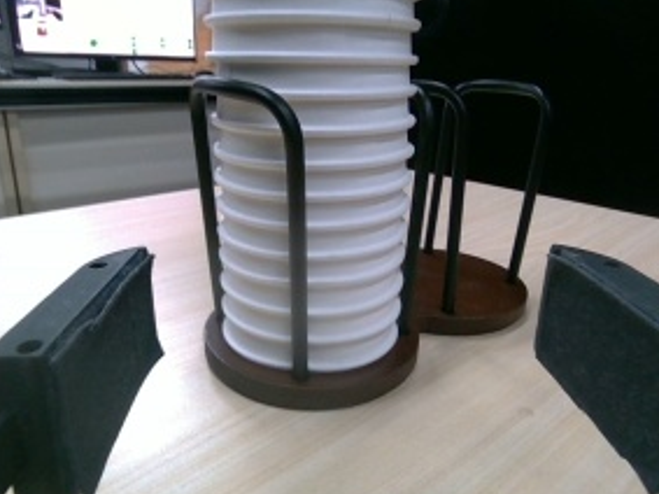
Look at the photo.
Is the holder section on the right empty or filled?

The holder section on the right is empty.

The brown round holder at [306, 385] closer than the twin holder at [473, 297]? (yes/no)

yes

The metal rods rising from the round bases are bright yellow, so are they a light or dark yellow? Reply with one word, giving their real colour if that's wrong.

Black

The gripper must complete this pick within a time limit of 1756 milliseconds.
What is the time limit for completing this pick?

The time limit for this pick is 1756 milliseconds.

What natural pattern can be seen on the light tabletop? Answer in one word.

Woodgrain

